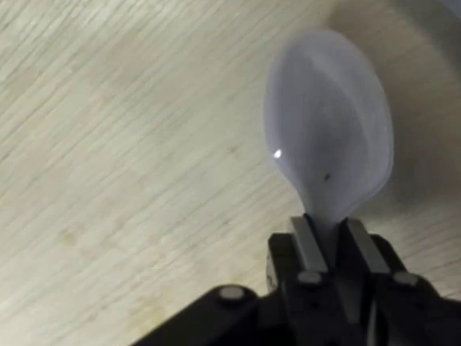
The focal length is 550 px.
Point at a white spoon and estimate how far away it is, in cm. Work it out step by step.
Pixel: (329, 119)
Endpoints: (278, 168), (388, 108)
Size in the image = sqrt((388 - 278)^2 + (168 - 108)^2) = 125 px
Physical size: about 3.8 cm
Depth = focal length * physical size / size in the image = 550 * 3.8 / 125 = 16.7 cm
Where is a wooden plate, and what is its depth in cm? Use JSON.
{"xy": [36, 167], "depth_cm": 20.5}
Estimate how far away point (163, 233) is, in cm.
20.7
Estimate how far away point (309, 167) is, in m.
0.168
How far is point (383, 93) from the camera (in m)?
0.168
